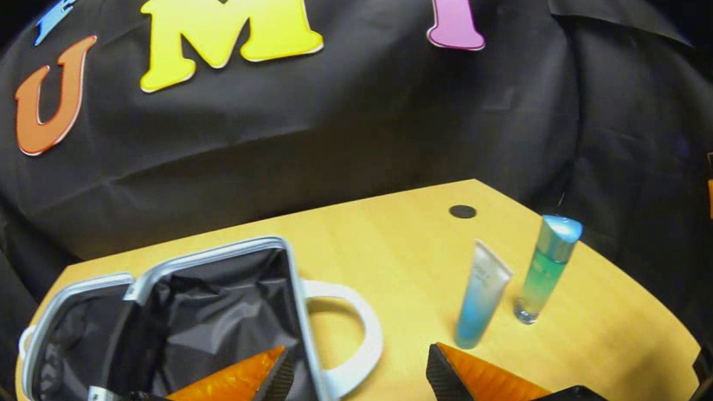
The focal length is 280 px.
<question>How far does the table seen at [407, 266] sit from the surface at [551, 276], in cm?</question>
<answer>approx 20.7 cm</answer>
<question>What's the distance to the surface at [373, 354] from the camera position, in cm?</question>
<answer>Looks like 20.9 cm.</answer>
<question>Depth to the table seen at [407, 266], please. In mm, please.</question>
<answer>About 379 mm.</answer>
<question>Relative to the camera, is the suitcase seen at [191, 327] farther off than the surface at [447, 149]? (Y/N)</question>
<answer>N</answer>
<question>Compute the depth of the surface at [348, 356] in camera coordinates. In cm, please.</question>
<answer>Estimated at 24.6 cm.</answer>
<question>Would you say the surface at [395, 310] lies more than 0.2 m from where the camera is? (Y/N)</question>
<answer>Y</answer>
